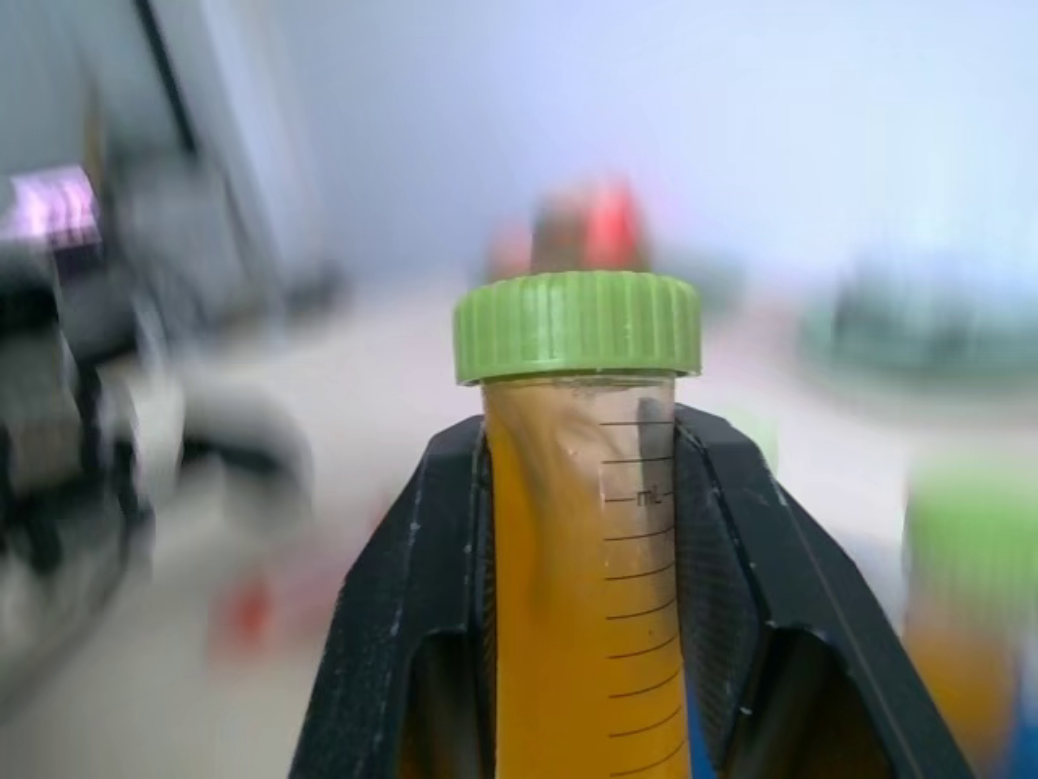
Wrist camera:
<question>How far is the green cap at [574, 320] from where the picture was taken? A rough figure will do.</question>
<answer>8 centimeters</answer>
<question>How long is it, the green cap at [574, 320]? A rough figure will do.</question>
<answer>3 centimeters</answer>
